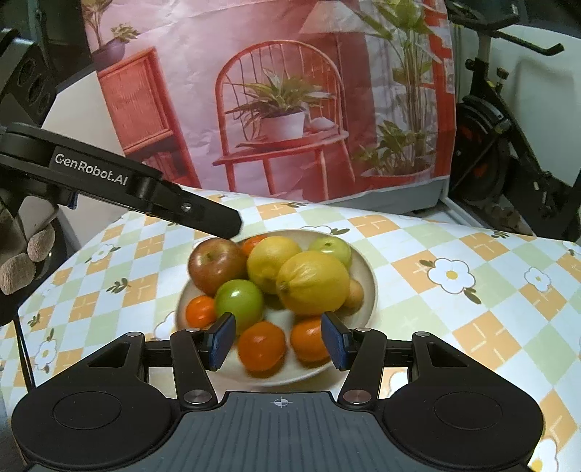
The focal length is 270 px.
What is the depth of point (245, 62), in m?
0.658
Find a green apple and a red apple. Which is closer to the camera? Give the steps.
Green apple: pixel (240, 303), depth ≈ 22.4 cm
Red apple: pixel (217, 265), depth ≈ 25.8 cm
Compare the depths: 22.4 < 25.8
Closer to the camera: green apple
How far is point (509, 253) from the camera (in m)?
0.251
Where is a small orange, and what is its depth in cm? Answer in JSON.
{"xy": [199, 310], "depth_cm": 24.6}
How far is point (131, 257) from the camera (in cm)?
40.6
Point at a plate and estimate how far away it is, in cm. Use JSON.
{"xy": [367, 269], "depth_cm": 25.3}
